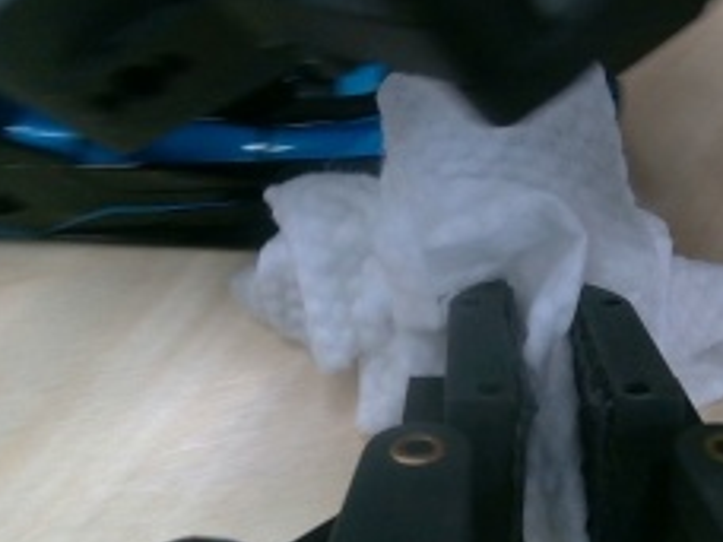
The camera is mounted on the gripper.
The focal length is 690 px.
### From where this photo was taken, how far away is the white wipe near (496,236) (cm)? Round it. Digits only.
8

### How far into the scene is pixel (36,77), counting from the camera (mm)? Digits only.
80

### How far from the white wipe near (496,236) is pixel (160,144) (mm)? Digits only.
50

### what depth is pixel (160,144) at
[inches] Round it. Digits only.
4

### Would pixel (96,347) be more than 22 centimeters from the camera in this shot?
Nope

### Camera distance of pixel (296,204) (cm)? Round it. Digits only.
10

